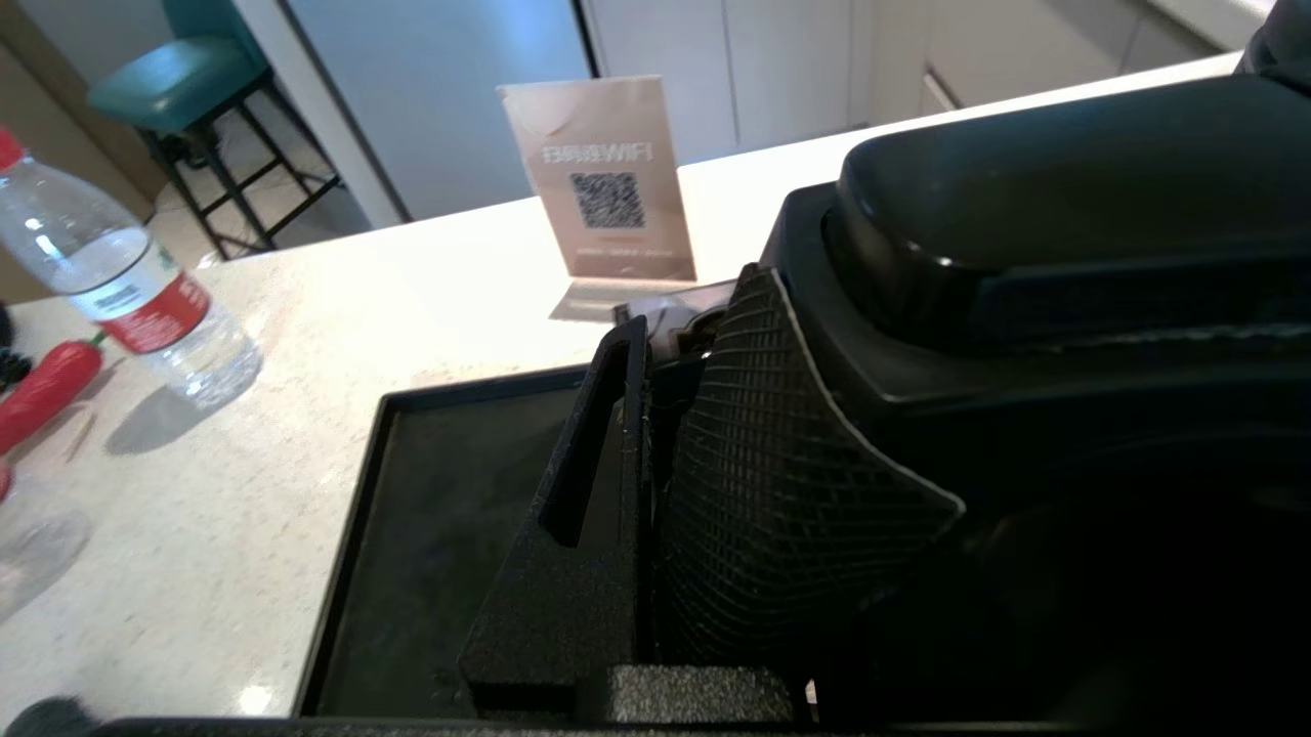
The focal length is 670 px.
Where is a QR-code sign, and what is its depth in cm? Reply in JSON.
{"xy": [607, 198], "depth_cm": 43.3}
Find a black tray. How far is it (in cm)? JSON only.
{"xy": [466, 436], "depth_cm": 43.1}
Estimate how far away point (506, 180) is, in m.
1.93
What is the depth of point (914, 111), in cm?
142.2
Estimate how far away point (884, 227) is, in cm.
5.7
